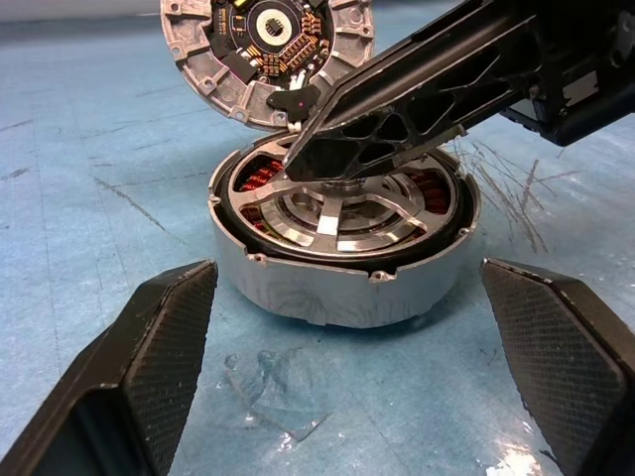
Depth reading at the spot at pixel (459, 69)?
A: 6 cm
B: 10 cm
B: 10 cm
How far is the spot at pixel (410, 406) from me, looking through this camera?
A: 6 cm
B: 3 cm
C: 11 cm
C: 11 cm
How far is the spot at pixel (92, 297) from where the picture was taken?
A: 15 cm
B: 7 cm
C: 4 cm
A: 15 cm
Of the spot at pixel (168, 245) and the spot at pixel (330, 95), which is a longer way from the camera?
A: the spot at pixel (330, 95)
B: the spot at pixel (168, 245)
B: the spot at pixel (168, 245)
Measure how far the spot at pixel (330, 95) and the spot at pixel (459, 69) are from each other. A rough figure will do.
4 cm
How far does the camera sit from the spot at pixel (375, 156)?
A: 12 cm
B: 23 cm
A: 12 cm
Quick one: depth of the spot at pixel (212, 269)?
A: 10 cm
B: 14 cm
A: 10 cm
